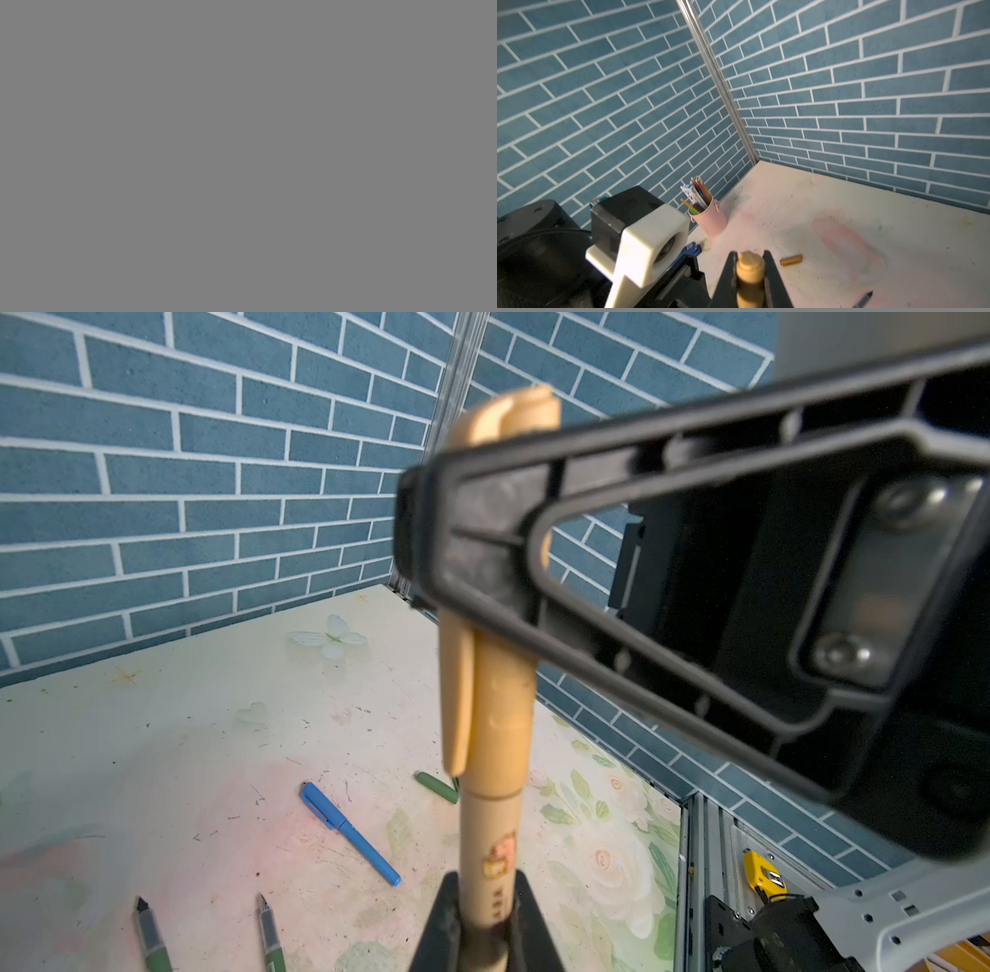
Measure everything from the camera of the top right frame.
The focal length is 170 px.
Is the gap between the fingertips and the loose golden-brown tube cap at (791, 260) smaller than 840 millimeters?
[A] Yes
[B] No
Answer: [A] Yes
